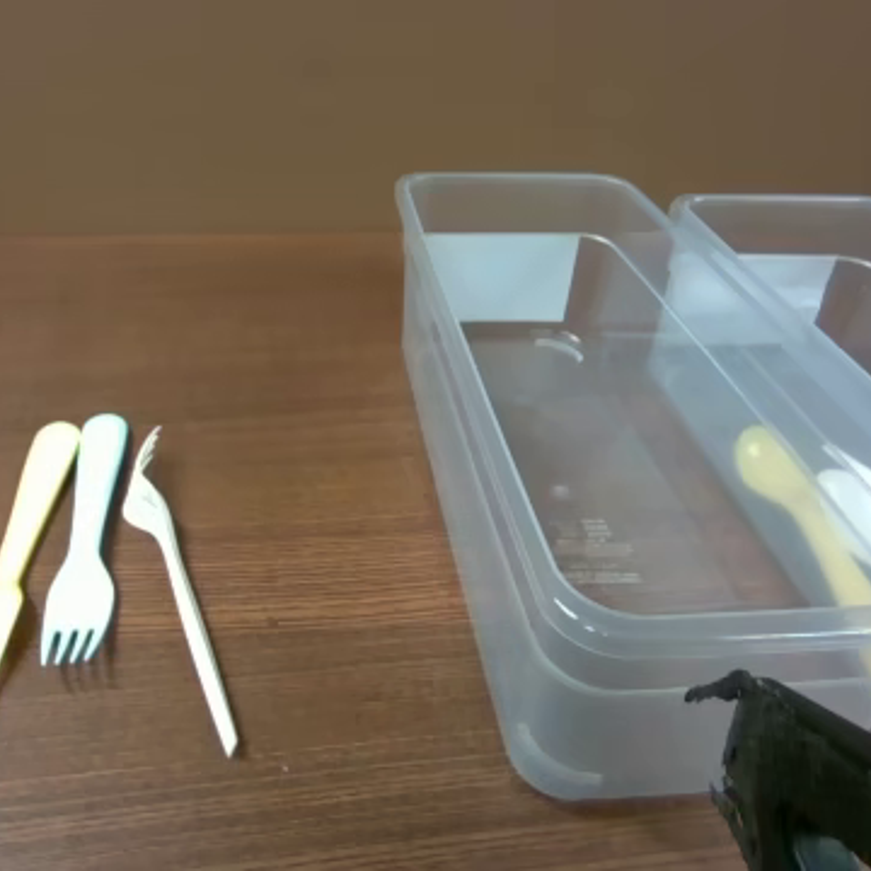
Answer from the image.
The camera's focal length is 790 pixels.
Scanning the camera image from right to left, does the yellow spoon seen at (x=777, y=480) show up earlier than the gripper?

Yes.

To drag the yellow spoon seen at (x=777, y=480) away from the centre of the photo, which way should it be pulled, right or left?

Right.

